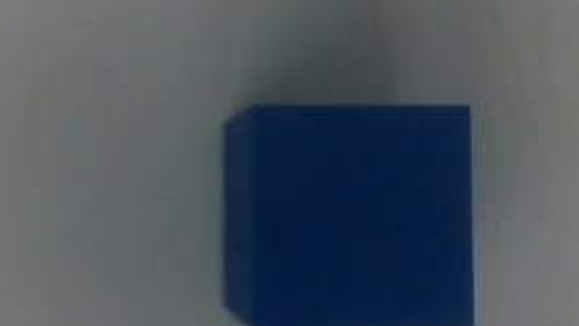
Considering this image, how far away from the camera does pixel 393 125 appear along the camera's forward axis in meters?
0.220

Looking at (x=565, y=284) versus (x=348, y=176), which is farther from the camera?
(x=565, y=284)

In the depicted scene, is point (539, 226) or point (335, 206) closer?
point (335, 206)

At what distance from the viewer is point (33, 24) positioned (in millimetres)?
252

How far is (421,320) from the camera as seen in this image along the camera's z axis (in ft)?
0.714

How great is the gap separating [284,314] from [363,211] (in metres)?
0.029

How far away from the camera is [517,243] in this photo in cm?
27.5

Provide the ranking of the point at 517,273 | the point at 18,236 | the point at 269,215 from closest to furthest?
1. the point at 269,215
2. the point at 18,236
3. the point at 517,273

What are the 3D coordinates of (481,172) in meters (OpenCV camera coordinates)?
(0.052, 0.003, 0.274)

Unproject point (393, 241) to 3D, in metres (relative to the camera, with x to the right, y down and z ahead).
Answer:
(0.023, 0.017, 0.218)

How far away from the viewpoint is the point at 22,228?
0.249 meters

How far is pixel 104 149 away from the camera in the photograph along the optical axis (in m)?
0.254

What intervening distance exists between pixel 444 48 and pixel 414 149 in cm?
6.3

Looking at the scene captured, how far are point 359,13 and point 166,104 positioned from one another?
59 millimetres

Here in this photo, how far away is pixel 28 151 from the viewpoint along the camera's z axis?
25.0cm

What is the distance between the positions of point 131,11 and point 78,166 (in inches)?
1.72

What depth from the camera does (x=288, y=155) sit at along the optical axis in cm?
21.5

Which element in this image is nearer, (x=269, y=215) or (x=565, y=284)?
(x=269, y=215)

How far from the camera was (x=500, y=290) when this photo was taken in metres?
0.274

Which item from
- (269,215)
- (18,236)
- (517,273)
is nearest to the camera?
(269,215)

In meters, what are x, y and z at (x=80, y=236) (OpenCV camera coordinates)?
(-0.055, 0.020, 0.252)

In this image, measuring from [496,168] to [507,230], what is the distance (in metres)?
0.017

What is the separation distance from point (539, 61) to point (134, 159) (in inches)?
4.56
